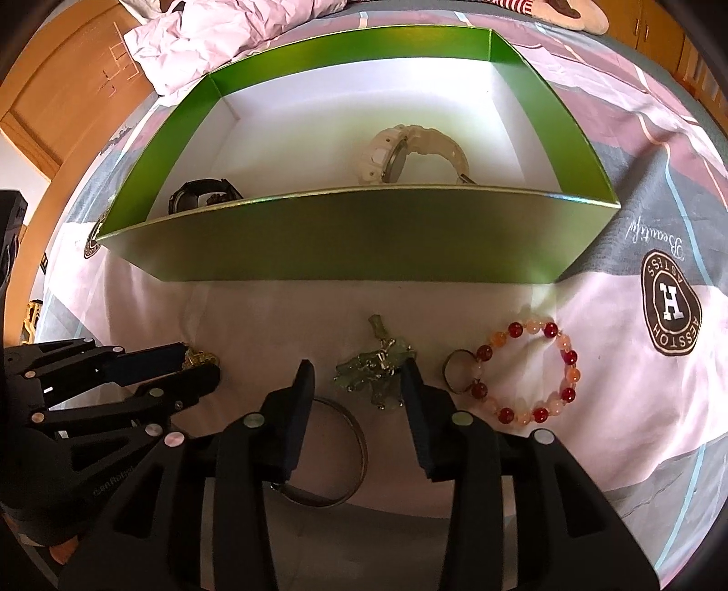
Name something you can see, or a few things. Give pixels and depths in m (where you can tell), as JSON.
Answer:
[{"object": "small ring", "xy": [457, 368]}, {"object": "green stone pendant", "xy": [373, 368], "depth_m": 0.130}, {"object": "box", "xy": [364, 240], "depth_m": 0.111}, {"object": "silver bangle", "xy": [336, 459]}, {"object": "crumpled pink quilt", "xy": [218, 41]}]

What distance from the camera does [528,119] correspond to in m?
0.128

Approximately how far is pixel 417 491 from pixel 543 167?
186 mm

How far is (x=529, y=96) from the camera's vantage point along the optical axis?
117 mm

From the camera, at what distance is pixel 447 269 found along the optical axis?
12.9 cm

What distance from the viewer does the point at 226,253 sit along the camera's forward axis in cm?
13.1

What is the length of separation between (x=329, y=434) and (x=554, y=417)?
0.377 feet

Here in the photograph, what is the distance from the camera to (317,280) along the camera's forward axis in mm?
156

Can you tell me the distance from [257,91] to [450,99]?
190 millimetres

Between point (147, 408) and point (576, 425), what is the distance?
0.648ft

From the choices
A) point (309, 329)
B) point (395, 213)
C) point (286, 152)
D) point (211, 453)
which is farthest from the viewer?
point (286, 152)

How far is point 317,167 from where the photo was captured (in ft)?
0.625

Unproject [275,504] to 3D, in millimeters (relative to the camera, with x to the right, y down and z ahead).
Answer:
(-45, 112, 114)

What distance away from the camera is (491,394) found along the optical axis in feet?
0.387

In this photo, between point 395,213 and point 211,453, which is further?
point 395,213

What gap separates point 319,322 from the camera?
14.8 cm

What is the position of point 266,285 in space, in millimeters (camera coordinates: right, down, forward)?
(-56, -6, 162)

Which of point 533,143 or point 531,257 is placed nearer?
point 531,257
